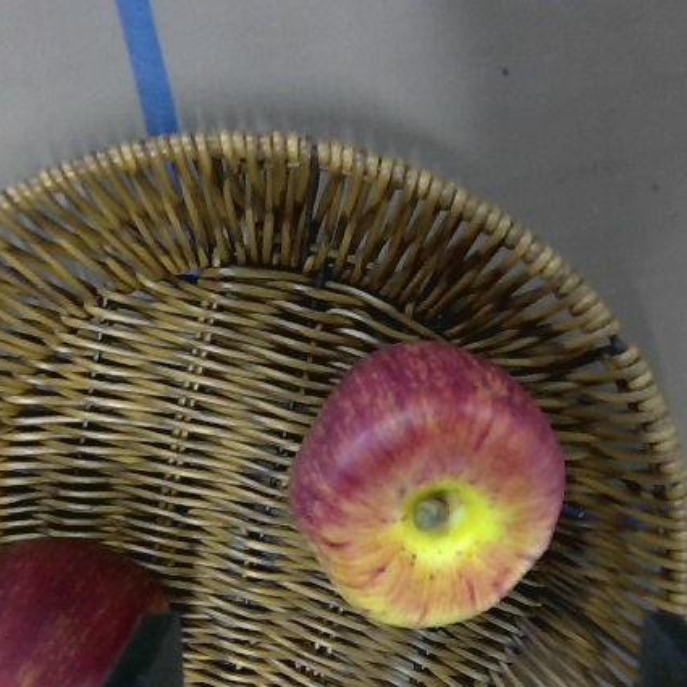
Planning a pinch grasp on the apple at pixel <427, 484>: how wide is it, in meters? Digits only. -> 0.065
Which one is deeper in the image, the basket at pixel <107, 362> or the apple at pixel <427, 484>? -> basket
